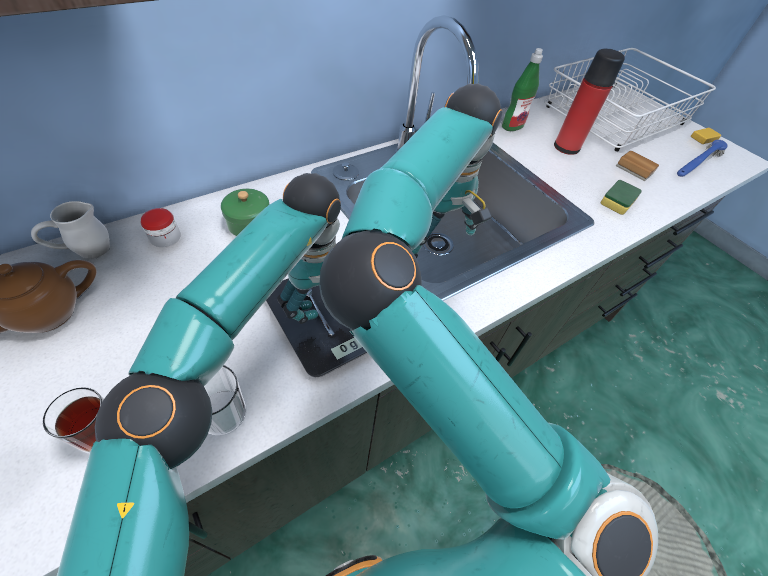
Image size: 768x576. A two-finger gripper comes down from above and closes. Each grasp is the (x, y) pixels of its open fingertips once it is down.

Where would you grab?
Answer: [[140, 235], [181, 221]]

